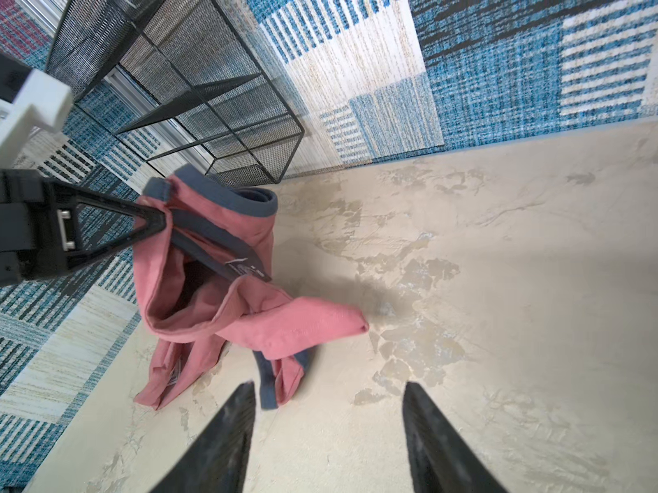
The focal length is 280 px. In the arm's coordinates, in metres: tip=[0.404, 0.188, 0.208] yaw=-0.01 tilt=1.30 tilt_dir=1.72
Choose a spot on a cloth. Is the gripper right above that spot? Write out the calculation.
Cloth: pixel (219, 312)
Going straight down, the gripper lands at: (452, 477)
Offset right in the image ≈ -0.141 m
Offset up in the image ≈ 0.108 m
Image right, in the arm's axes = (cos(yaw), sin(yaw)) = (cos(-0.01), sin(-0.01)) = (1.000, -0.010)
Image up, in the arm's axes = (-sin(yaw), cos(yaw)) = (0.010, 1.000)
Move = offset right * image right + offset up * image up = -0.141 * (1.000, -0.010) + 0.108 * (0.010, 1.000) = (-0.140, 0.109) m
Goal = tip + move = (0.404, 0.188) + (-0.140, 0.109) = (0.264, 0.297) m
Distance to move = sqrt((-0.140)^2 + 0.109^2) = 0.177 m
Lined up (within 0.02 m)? 0.177 >= 0.02, so no
